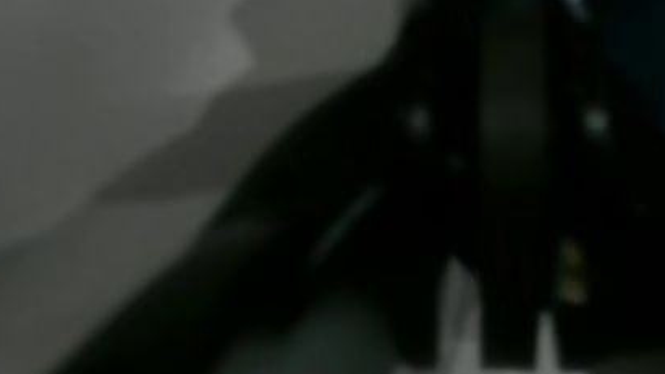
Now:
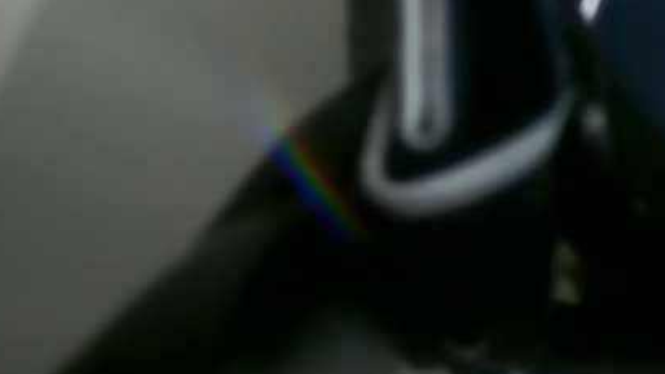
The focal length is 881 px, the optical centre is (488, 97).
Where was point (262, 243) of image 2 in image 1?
on the gripper
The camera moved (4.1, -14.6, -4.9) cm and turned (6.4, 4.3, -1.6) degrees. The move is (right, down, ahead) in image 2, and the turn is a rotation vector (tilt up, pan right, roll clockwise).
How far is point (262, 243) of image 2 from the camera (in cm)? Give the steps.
Match in image 1: it moves with the camera, so can't triangulate
Depth ≈ 7.2 cm
